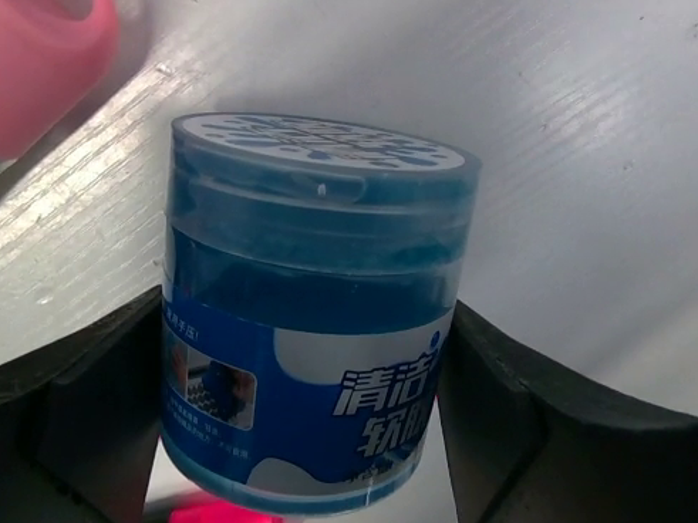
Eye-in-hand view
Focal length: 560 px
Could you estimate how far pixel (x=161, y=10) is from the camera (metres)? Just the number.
0.132

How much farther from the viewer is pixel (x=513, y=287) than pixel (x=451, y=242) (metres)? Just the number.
0.063

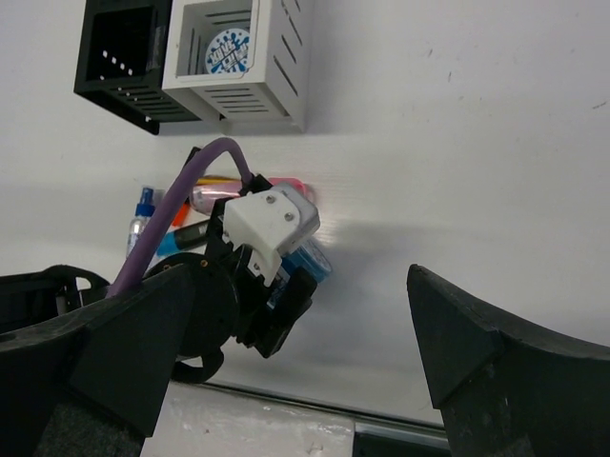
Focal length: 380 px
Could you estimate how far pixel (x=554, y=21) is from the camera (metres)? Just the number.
0.389

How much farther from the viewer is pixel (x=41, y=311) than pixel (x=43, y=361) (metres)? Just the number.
0.145

